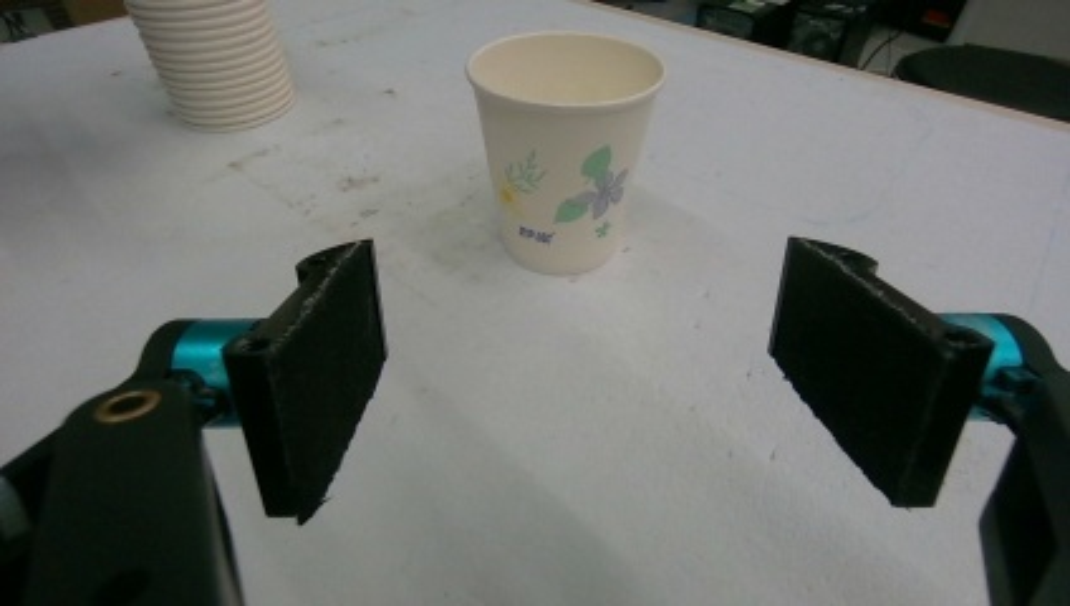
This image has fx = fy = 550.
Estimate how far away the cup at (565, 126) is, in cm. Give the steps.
True span ≈ 9.9 cm
Opposite edges: (565, 34), (565, 273)
Span in the image = 273 − 34 = 239 px
Depth = focal length × true span ÷ span in the image = 550 × 9.9 ÷ 239 = 22.8 cm
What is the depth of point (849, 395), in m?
0.088
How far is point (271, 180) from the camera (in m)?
0.293
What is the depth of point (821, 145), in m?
0.322
